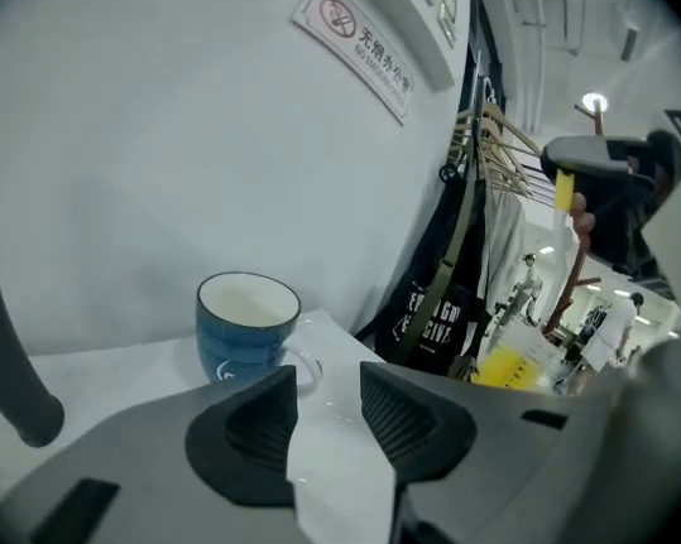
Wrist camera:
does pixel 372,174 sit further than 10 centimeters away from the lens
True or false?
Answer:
True
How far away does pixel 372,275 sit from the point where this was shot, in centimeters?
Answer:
40.1 centimeters
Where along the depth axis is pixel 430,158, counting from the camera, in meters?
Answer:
0.369 meters
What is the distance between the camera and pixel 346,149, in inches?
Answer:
9.1 inches
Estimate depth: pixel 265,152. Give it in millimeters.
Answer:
163 millimeters
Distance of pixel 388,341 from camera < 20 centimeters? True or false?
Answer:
False
